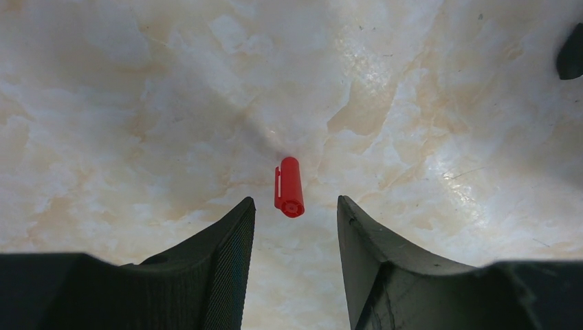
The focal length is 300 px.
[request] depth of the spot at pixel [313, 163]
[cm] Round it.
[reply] 18 centimeters.
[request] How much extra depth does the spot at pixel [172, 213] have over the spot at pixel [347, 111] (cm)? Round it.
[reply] 4 centimeters.
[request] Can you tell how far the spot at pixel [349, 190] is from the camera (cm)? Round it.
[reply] 19 centimeters.
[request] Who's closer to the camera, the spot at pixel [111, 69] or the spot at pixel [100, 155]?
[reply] The spot at pixel [111, 69].
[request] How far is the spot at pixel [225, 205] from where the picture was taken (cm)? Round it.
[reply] 20 centimeters.
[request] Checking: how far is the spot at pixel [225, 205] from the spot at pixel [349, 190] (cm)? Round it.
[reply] 8 centimeters.
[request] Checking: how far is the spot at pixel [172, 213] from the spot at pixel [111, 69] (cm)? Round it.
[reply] 10 centimeters.
